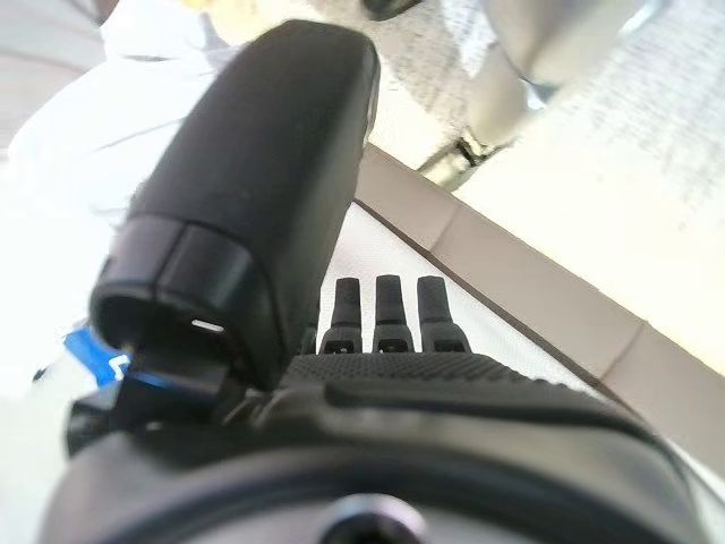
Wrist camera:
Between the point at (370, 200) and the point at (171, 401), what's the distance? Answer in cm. Roughly 51.3 centimetres.
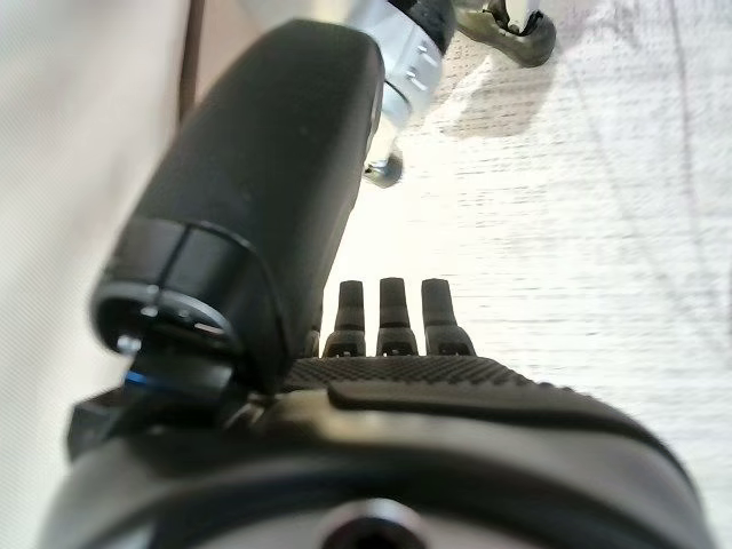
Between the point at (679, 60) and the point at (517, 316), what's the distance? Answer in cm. Roughly 42.4 centimetres.
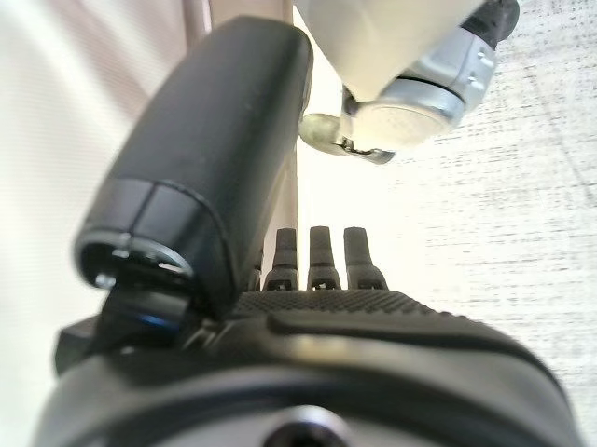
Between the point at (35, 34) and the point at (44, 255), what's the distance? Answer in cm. Roughly 22.1 centimetres.
